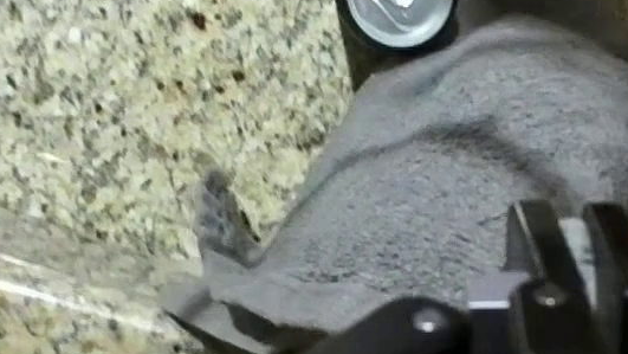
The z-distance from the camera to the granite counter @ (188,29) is 0.561 meters.
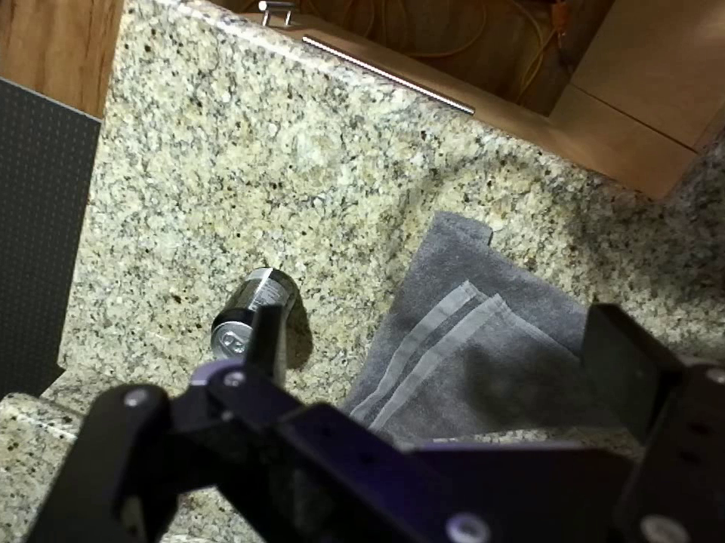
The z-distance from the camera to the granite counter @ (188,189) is 0.594 meters.
